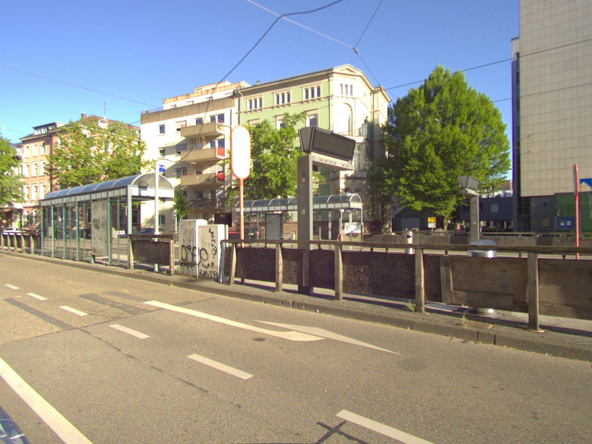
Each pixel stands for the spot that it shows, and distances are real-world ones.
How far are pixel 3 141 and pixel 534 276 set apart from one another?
70979 millimetres

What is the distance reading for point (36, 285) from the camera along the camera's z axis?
911cm

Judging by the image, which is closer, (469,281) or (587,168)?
(469,281)

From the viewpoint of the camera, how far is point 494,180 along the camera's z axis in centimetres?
3301

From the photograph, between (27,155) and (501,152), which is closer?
(501,152)

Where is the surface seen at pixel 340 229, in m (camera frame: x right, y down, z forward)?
(2.42, 0.43, 20.34)

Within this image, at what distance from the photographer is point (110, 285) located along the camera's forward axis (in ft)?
29.3

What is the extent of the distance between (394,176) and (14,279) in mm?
26545

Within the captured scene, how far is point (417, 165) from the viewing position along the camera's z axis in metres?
29.3

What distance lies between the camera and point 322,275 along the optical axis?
6.80m

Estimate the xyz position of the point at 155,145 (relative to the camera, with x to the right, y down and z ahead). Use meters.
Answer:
(-17.65, -9.31, 45.77)

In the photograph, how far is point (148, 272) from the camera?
34.1 feet

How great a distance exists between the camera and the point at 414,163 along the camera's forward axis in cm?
2902

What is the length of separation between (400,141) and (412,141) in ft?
6.99

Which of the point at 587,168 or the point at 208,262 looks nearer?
the point at 208,262

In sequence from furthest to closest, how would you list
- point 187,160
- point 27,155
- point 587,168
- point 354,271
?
point 27,155
point 187,160
point 587,168
point 354,271

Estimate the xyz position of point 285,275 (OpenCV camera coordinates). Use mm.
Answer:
(-210, 1034, 7325)

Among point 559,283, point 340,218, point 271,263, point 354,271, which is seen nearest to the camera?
point 559,283

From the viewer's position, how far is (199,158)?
1608 inches

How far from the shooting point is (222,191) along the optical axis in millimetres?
41380

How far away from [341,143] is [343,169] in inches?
25.9

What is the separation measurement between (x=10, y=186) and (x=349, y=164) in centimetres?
6039

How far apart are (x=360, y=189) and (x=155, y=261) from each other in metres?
27.3
